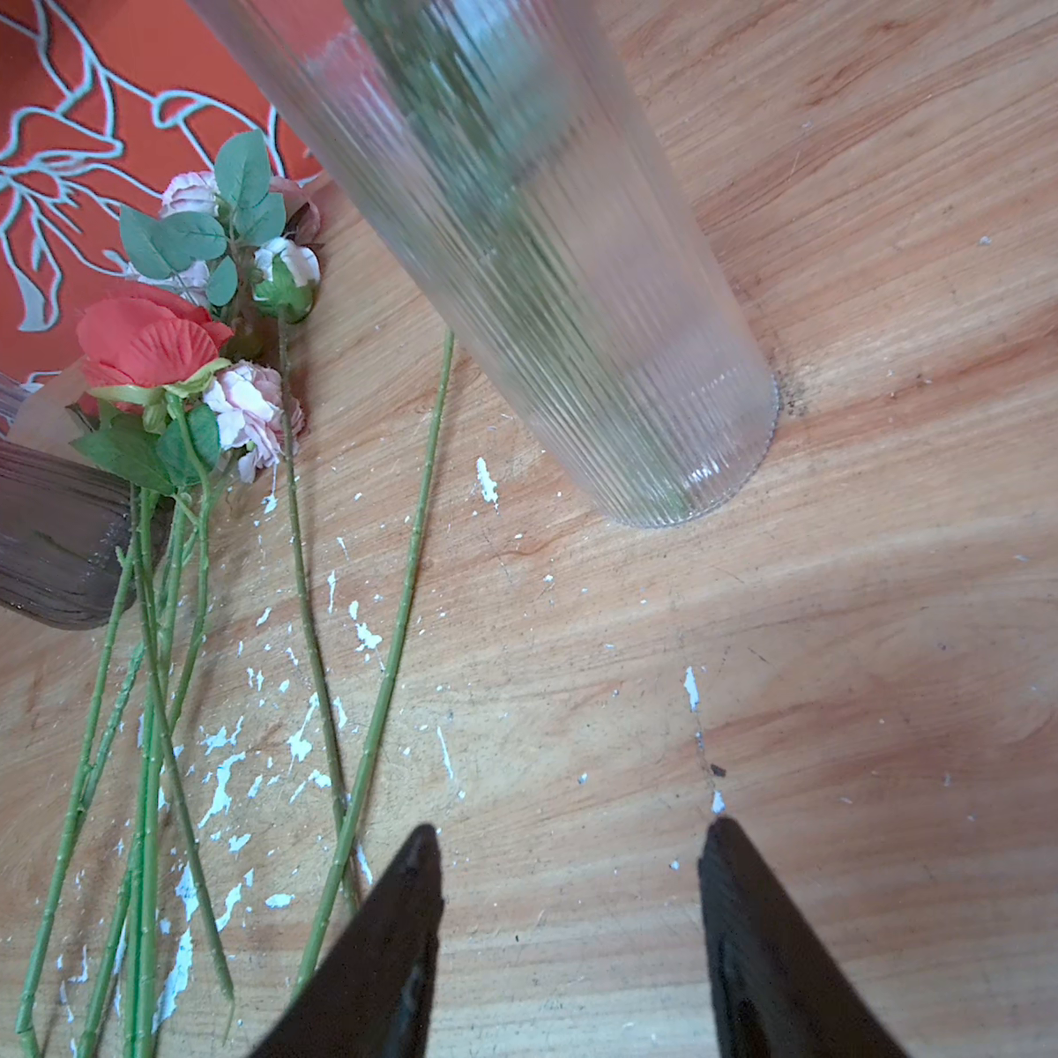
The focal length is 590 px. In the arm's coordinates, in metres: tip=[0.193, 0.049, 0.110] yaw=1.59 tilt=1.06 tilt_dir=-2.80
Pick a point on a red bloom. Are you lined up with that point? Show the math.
Red bloom: at (151, 336)
Where the gripper would land if lowered straight down: (746, 853)
Offset right in the picture ≈ -0.286 m
Offset up in the picture ≈ 0.254 m
Picture right, in the arm's axes = (cos(yaw), sin(yaw)) = (cos(1.59), sin(1.59)) = (-0.019, 1.000)
Picture up, in the arm's axes = (-sin(yaw), cos(yaw)) = (-1.000, -0.019)
Move = offset right * picture right + offset up * picture up = -0.286 * (-0.019, 1.000) + 0.254 * (-1.000, -0.019) = (-0.249, -0.291) m
New position = tip + move = (0.193, 0.049) + (-0.249, -0.291) = (-0.056, -0.242) m
Distance to move = sqrt((-0.249)^2 + (-0.291)^2) = 0.383 m
Lined up (within 0.02 m)? 0.383 >= 0.02, so no
